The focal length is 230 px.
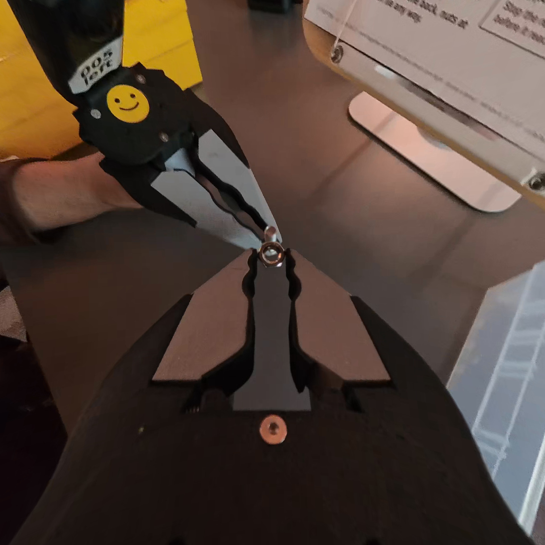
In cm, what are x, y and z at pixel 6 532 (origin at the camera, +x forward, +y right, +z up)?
(20.5, -23.8, -23.2)

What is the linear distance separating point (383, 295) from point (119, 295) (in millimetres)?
276

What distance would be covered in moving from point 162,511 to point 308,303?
0.069 m

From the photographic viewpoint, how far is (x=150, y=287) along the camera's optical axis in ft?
0.810

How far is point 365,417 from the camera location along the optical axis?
5.3 centimetres

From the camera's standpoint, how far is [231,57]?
1.165 ft

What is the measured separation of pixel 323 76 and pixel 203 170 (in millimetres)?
283

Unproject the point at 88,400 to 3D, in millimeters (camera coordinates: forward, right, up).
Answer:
(215, -173, -120)

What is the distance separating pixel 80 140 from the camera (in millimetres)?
314

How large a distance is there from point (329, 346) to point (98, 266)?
0.285m

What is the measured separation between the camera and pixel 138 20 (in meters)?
0.248

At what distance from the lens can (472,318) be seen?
21.6cm

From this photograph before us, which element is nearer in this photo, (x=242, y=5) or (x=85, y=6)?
(x=85, y=6)

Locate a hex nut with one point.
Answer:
[271,255]

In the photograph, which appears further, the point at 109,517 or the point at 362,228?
the point at 362,228

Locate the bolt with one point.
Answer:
(270, 232)

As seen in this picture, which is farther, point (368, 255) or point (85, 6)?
point (368, 255)

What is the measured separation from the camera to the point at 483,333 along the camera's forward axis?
193 mm

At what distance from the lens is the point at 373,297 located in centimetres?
22.8
